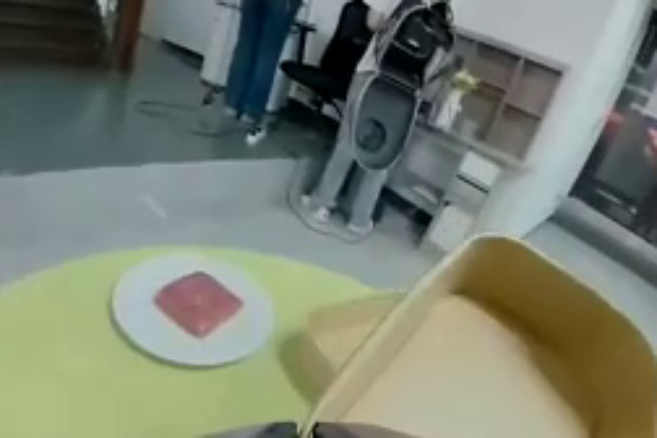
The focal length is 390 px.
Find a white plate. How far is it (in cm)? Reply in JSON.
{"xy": [147, 329], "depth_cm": 31.5}
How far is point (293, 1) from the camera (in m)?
2.248
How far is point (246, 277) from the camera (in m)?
0.420
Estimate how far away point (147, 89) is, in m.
2.538
